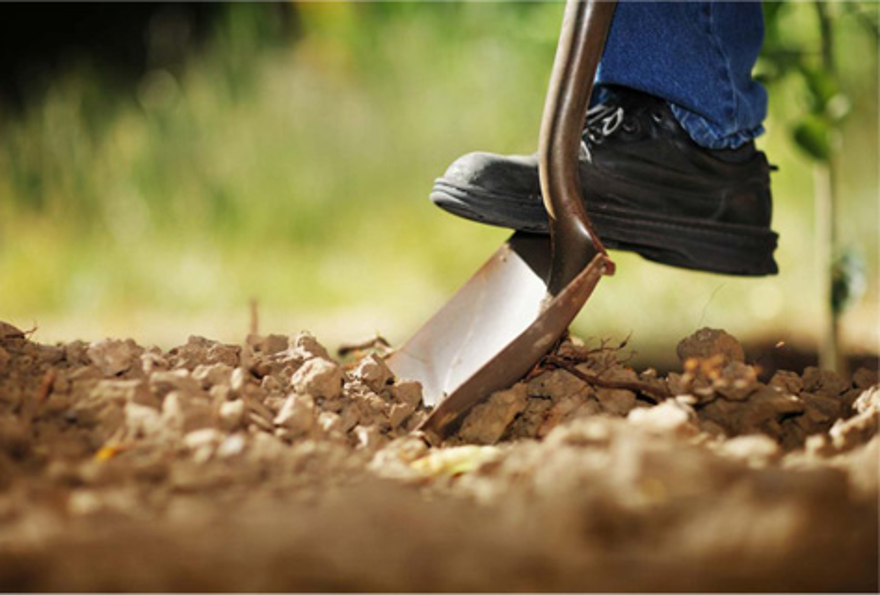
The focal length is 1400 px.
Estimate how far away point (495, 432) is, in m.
1.128
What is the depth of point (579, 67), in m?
1.142
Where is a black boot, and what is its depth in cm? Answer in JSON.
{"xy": [637, 192], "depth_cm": 124.9}
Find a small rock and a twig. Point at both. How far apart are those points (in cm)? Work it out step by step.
Small rock: pixel (493, 415), depth ≈ 113.2 cm
Twig: pixel (609, 382), depth ≈ 114.8 cm
Offset across the image ≈ 9.8 cm
Depth offset = 114.8 - 113.2 = 1.6 cm
Total distance = √(offset across the image² + depth offset²) = √(9.8² + 1.6²) = 9.9 cm
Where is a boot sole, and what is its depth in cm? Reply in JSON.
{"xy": [631, 231], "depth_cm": 124.3}
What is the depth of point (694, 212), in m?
1.275
